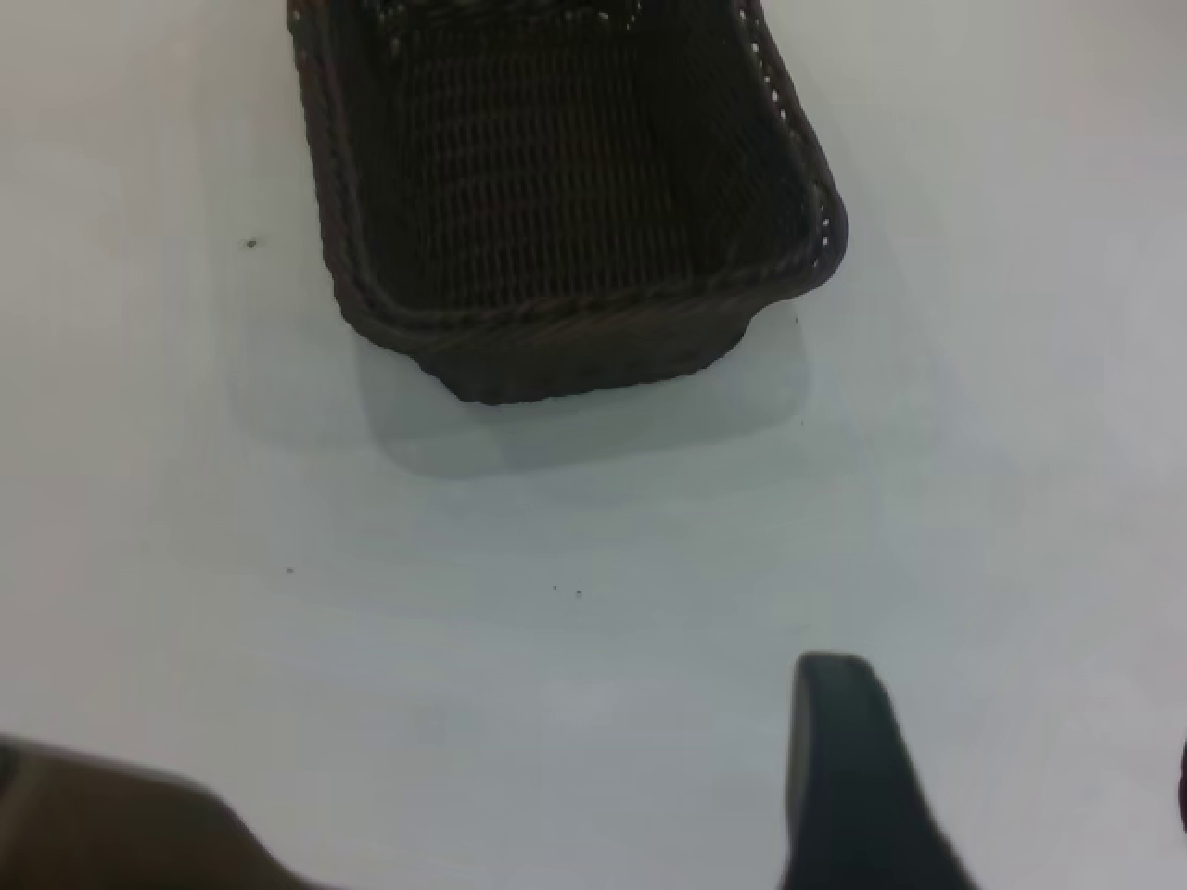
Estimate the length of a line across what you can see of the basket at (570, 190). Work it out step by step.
Real span: about 19.7 cm
Edges: (319, 202), (839, 202)
Span in pixels = 839 - 319 = 520 px
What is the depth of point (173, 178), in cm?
55.1
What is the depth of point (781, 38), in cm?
62.9
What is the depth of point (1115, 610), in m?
0.47
